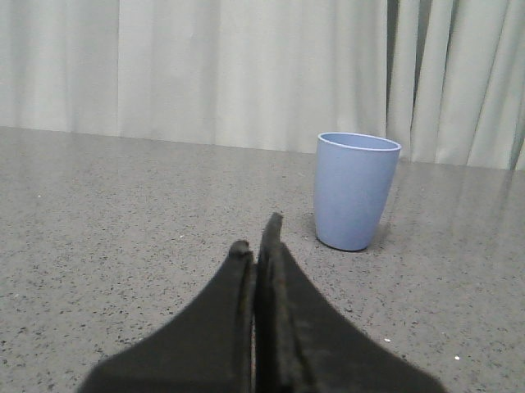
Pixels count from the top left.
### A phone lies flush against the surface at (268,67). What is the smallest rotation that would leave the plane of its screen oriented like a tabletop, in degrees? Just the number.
87

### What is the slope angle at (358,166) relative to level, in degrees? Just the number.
84

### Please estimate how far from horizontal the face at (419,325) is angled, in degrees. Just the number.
0

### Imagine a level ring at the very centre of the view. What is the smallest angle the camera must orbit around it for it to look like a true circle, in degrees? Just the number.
71

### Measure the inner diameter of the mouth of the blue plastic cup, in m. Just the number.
0.07

